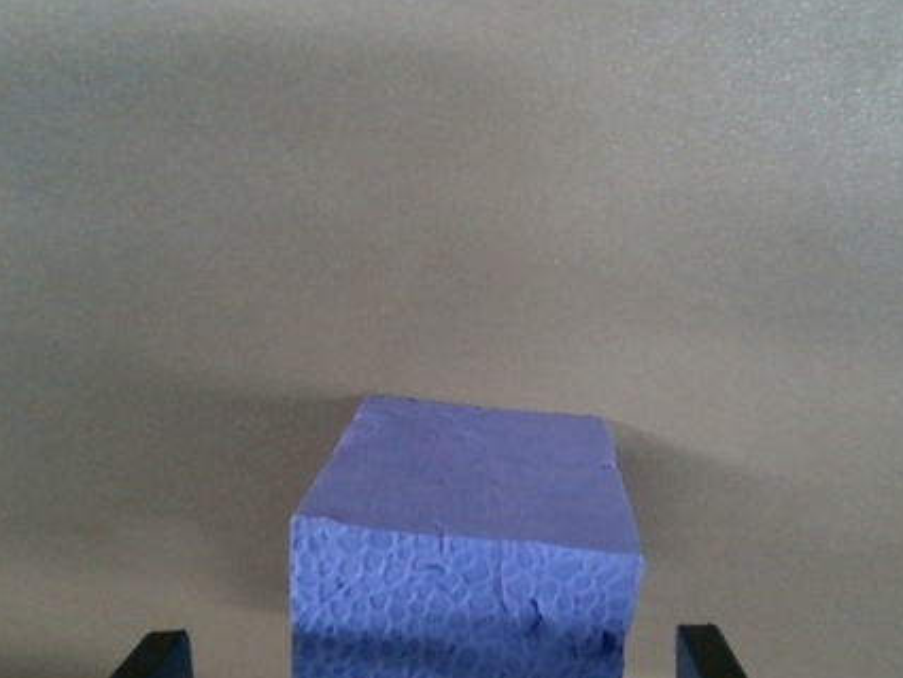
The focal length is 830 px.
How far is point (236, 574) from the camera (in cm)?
21.0
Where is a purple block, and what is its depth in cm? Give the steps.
Pixel: (466, 568)
Endpoints: (292, 585), (630, 622)
Span in the image = sqrt((630 - 292)**2 + (622 - 585)**2) = 340 px
Actual span ~ 5.7 cm
Distance = focal length * actual span / span in the image = 830 * 5.7 / 340 = 13.9 cm
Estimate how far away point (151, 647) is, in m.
0.139
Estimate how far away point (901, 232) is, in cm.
17.7
